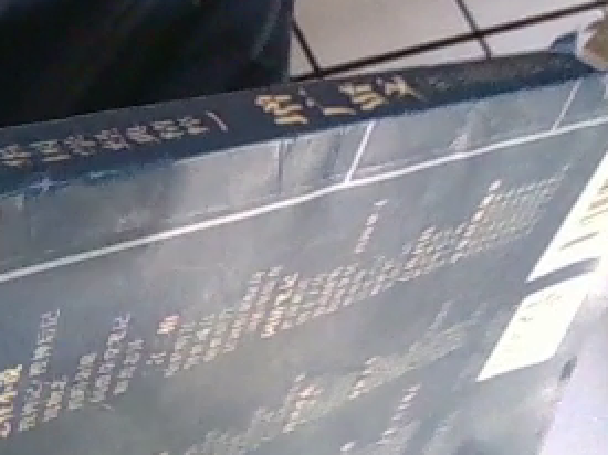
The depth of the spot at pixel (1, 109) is 20 cm.
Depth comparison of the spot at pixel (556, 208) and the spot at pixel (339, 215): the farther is the spot at pixel (556, 208).
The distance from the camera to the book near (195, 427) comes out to 13 cm.
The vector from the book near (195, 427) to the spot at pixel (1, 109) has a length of 10 cm.
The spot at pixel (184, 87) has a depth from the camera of 22 cm.
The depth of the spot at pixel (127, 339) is 11 cm.
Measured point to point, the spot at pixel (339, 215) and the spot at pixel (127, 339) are 3 cm apart.
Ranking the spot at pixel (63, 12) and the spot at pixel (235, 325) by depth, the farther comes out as the spot at pixel (63, 12).
